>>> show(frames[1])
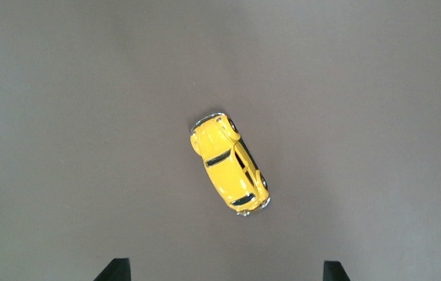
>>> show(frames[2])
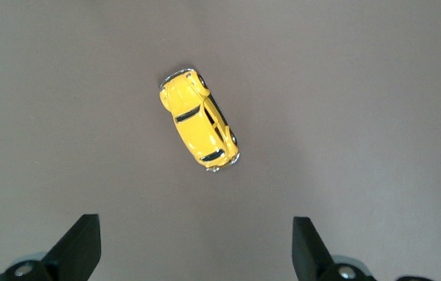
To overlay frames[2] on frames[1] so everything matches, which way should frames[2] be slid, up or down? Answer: down
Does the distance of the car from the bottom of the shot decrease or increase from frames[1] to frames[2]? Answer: increase
